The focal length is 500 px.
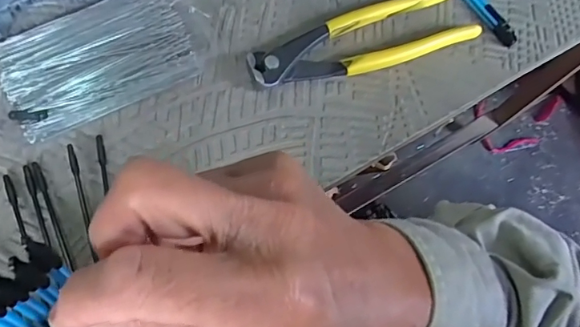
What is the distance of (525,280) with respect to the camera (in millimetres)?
243

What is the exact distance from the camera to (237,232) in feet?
0.480

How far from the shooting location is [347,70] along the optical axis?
1.121ft

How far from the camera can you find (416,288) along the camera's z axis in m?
0.206

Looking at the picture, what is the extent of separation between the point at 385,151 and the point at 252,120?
91 mm

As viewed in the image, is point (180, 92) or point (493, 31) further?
point (493, 31)

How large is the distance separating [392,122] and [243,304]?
234 mm

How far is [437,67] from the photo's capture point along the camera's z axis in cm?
35.9

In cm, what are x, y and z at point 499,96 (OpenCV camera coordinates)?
(46.7, -14.9, 113.8)

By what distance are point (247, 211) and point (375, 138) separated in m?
0.207

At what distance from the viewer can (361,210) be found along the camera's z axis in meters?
0.970

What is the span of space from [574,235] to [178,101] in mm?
1025

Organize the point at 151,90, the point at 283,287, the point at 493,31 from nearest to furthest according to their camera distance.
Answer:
the point at 283,287 < the point at 151,90 < the point at 493,31

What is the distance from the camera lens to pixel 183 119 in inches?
12.89

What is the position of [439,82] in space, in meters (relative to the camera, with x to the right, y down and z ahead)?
(0.105, -0.056, 0.355)

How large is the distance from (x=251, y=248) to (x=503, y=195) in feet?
3.510

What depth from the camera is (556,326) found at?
0.249 meters

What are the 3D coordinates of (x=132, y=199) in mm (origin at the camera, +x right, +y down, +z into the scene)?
(-44, 10, 138)

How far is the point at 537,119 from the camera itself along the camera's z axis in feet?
3.759

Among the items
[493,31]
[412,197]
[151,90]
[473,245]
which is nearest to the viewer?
[473,245]

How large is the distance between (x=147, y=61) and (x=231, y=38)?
61 mm

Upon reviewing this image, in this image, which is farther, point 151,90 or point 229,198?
point 151,90

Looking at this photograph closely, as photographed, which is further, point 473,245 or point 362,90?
point 362,90
